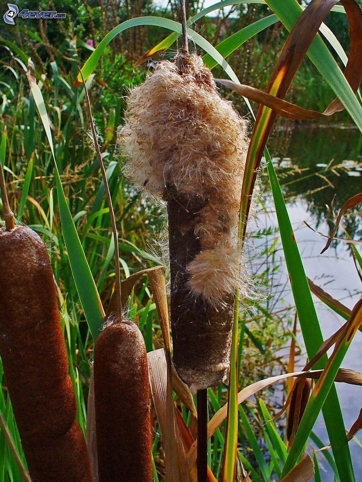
(1) Planning a pinch grasp on the brown seed pod @ (196, 205): how wide is it?
Solution: 0.056 m
(2) Next: overall length of the brown seed pod @ (196, 205).
Solution: 0.168 m
(3) What is the real-world size of the cattail stem @ (109, 203) at its longest?
Solution: 0.117 m
(4) Depth-wise, the grass blade @ (311, 326) or the cattail stem @ (109, 203): which comes first?
Solution: the cattail stem
(5) Would you say the curled dry leaf @ (329, 300) or the brown seed pod @ (196, 205) is farther from the camera?
Solution: the curled dry leaf
(6) Depth estimate for the narrow green leaf @ (73, 238), please.
Solution: 0.368 m
